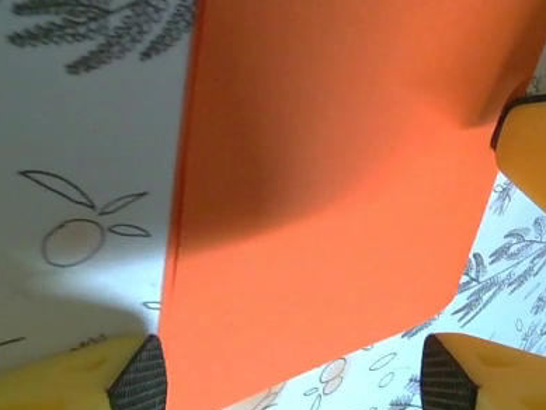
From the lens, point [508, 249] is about 179 mm away.
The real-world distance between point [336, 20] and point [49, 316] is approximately 63 mm.
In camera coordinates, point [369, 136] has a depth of 106 mm.
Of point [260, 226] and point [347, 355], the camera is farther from point [347, 355].
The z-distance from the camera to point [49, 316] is 82 mm.
